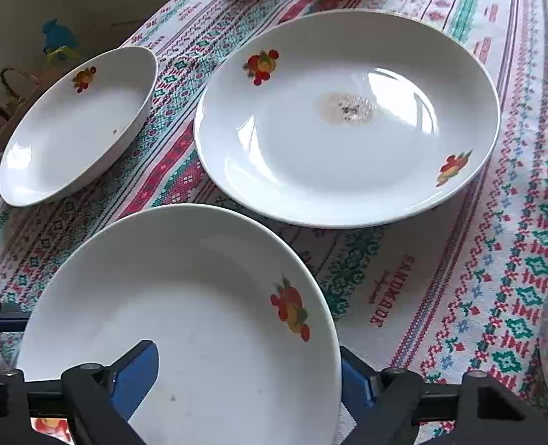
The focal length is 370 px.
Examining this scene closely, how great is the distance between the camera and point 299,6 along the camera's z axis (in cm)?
31.7

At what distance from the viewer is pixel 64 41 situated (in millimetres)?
1337

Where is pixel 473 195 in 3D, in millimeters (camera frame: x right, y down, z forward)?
(110, -17, 186)

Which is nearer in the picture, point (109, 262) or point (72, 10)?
point (109, 262)

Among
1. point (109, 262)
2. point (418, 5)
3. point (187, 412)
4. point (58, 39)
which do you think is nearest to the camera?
point (187, 412)

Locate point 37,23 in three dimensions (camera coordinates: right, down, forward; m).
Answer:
(-1.065, -0.975, 1.316)

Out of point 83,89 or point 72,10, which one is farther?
point 72,10

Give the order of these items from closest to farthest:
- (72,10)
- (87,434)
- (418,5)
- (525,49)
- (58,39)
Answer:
(87,434) → (525,49) → (418,5) → (58,39) → (72,10)

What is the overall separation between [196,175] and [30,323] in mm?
139

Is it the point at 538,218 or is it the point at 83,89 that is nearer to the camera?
the point at 538,218

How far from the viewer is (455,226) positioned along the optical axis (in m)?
0.18

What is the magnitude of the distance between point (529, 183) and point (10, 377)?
9.76 inches

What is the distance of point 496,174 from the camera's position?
0.616 feet

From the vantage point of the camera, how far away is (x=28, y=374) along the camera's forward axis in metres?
0.15

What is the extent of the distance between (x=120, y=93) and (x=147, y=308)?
0.23 meters

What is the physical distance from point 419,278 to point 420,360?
4.0 cm

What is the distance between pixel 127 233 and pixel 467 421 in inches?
6.60

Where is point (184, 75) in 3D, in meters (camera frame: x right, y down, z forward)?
(-0.076, -0.131, 0.307)

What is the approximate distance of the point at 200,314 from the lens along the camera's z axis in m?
0.17

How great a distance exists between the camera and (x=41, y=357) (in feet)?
0.53

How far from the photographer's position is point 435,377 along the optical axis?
0.483ft

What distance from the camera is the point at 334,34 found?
0.811ft

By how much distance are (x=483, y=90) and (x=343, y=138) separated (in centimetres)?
9.2
